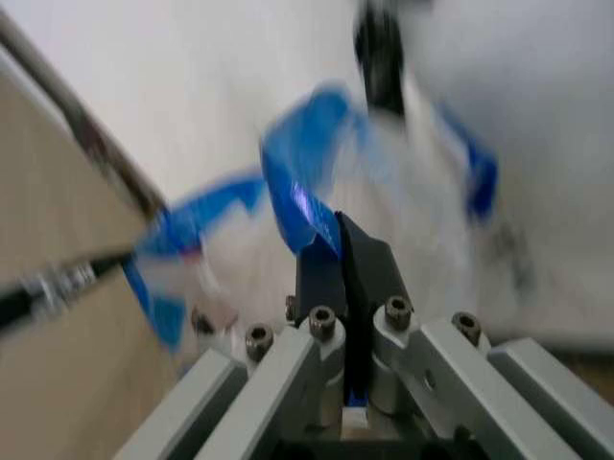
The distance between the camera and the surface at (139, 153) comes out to 862 mm.
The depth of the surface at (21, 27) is 741 mm.
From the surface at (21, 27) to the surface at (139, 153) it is 322 mm.
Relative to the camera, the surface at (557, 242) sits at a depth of 454 mm.
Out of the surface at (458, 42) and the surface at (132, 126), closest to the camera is the surface at (458, 42).
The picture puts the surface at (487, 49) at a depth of 356 mm.
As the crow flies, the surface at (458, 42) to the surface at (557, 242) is 279 mm.
